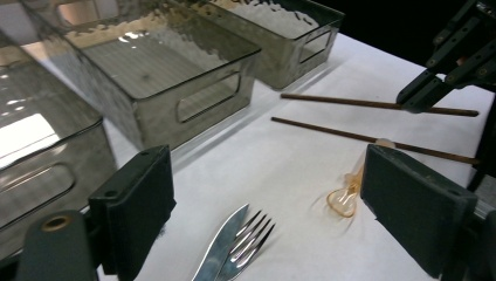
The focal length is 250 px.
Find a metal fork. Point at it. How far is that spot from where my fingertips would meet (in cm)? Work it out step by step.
Where the fingertips would meet: at (269, 157), depth ≈ 11.4 cm
Metal fork: at (247, 245), depth ≈ 20.5 cm
Ahead = object depth − fingertip depth = 20.5 − 11.4 = 9.1 cm
Right of the fingertips ≈ -1.0 cm
Down from the fingertips ≈ 7.7 cm
Total distance = √(ahead² + right² + down²) = √(9.1² + (-1.0)² + 7.7²) = 12.0 cm
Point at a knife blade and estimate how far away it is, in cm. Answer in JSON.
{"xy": [219, 247], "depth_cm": 19.6}
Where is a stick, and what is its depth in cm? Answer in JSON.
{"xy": [453, 157], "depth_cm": 30.5}
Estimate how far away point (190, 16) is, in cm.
33.8
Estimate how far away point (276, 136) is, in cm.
29.5
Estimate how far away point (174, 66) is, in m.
0.368
